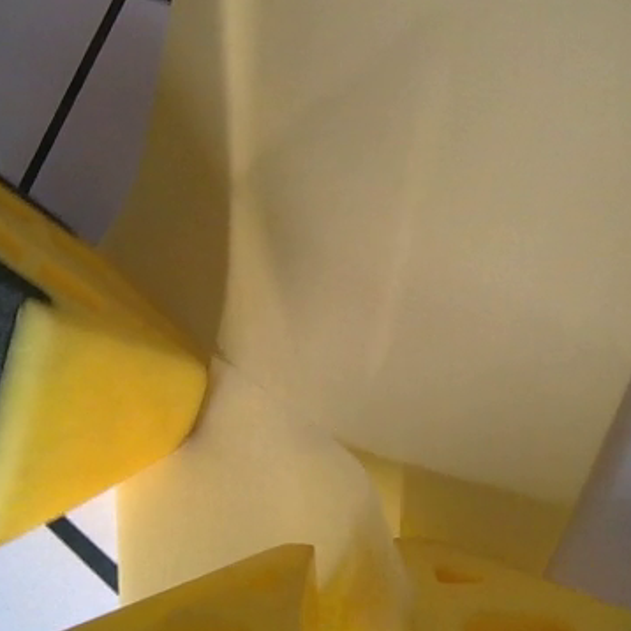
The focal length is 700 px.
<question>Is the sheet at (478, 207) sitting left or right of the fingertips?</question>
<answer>I'm going with right.</answer>
